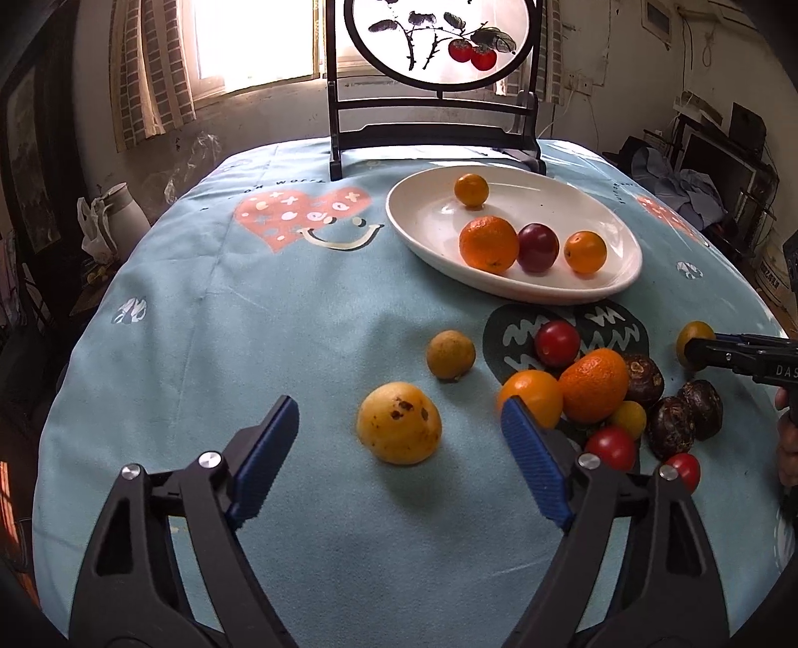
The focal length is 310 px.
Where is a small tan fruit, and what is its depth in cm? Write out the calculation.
Location: (450, 355)
Edge pixels: (430, 371), (469, 338)
Size in pixels = √((469 - 430)² + (371 - 338)²) = 51 px
True size ≈ 2.8 cm
Distance from the camera = focal length × true size / size in pixels = 310 × 2.8 / 51 = 17.0 cm
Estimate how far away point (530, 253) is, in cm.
22.1
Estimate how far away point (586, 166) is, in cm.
49.6
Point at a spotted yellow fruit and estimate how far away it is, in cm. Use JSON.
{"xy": [399, 423], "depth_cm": 12.2}
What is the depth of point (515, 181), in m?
0.347
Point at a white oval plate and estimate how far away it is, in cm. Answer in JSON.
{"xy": [434, 234], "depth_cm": 27.7}
